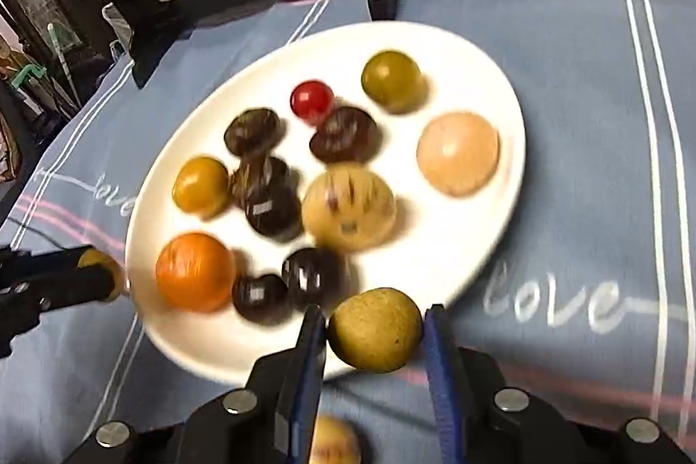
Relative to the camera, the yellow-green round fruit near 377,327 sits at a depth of 117 mm.
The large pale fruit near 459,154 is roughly 43 mm across.
